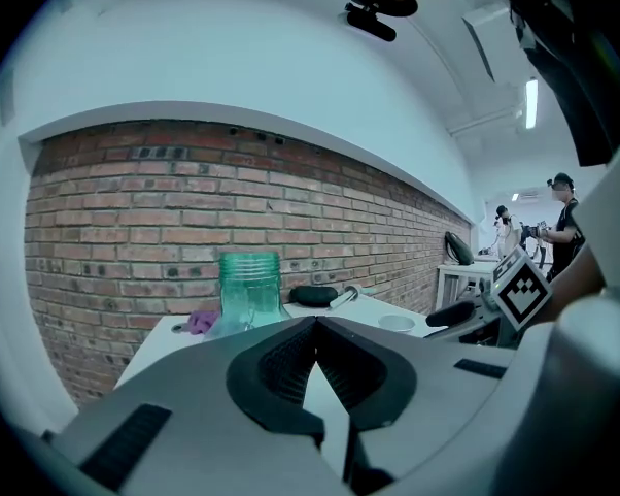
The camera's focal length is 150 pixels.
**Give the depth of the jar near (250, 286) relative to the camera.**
14.0 centimetres

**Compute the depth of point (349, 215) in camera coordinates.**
75.1 centimetres

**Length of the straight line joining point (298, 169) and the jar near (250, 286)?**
60.1 centimetres

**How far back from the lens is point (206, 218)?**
46.4 centimetres

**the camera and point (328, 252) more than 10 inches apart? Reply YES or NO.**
YES

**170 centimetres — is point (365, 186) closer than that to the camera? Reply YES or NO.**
YES

